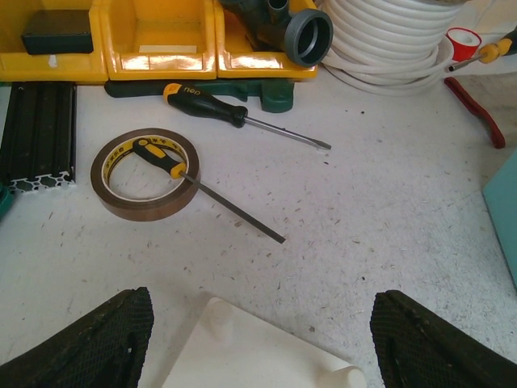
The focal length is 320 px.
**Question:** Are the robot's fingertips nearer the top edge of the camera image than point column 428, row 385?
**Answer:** yes

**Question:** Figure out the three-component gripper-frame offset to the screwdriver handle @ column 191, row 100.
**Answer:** 3.2 inches left, then 0.8 inches up, then 11.1 inches forward

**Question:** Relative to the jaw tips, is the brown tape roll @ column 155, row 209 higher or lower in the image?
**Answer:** higher

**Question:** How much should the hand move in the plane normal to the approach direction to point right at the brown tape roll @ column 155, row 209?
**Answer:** 3.8 inches left, then 2.2 inches down

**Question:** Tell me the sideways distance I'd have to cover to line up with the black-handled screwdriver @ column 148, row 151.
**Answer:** 4.5 inches left

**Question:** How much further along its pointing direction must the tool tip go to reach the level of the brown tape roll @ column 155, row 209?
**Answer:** ~6.7 inches

